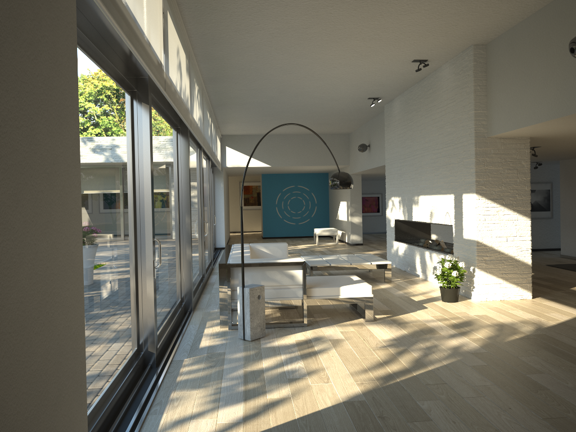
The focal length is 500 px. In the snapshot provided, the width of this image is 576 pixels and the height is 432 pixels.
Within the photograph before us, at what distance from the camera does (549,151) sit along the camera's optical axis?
7899mm

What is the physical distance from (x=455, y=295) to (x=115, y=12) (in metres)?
4.92

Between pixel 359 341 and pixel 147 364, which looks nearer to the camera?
pixel 147 364

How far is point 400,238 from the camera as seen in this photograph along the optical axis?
30.1 feet

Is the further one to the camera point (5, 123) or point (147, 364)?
point (147, 364)

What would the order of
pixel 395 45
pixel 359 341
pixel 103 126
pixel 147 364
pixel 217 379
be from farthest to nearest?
1. pixel 395 45
2. pixel 359 341
3. pixel 147 364
4. pixel 217 379
5. pixel 103 126

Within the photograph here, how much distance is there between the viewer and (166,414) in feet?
9.65

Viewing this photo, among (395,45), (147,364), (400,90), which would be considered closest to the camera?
(147,364)

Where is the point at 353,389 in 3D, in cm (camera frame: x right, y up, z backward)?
(43, -118, -326)

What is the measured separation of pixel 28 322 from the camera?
4.59 feet

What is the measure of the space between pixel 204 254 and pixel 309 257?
176 cm

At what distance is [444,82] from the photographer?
6759 millimetres

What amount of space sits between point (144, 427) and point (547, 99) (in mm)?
4437

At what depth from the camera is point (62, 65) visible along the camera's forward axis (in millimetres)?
1714

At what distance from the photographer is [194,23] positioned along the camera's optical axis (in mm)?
5033

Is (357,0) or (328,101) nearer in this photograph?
(357,0)

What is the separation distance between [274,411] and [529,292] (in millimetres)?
4272

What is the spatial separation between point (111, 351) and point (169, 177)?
231cm

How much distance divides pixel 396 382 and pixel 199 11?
3.67 m

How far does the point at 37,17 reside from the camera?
1.51m

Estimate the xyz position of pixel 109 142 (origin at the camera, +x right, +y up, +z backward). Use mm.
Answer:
(-1123, 426, -3146)

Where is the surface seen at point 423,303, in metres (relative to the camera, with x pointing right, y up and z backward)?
(1.60, -1.11, -5.90)

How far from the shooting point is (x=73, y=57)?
5.99ft
